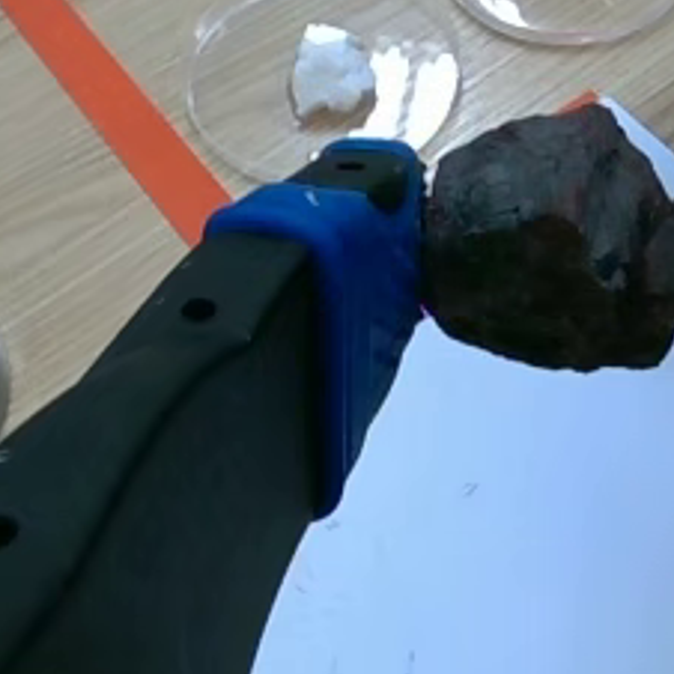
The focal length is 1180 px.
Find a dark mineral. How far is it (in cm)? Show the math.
Position in the image: (553, 240)
Edges: (554, 117), (554, 365)
Apparent span = 365 - 117 = 248 px
Real span ≈ 3.1 cm
Depth = focal length × real span / apparent span = 1180 × 3.1 / 248 = 14.8 cm
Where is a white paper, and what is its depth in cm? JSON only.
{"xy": [562, 657], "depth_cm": 28.9}
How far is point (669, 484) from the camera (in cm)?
31.2
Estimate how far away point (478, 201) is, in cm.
13.9
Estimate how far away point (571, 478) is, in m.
0.31
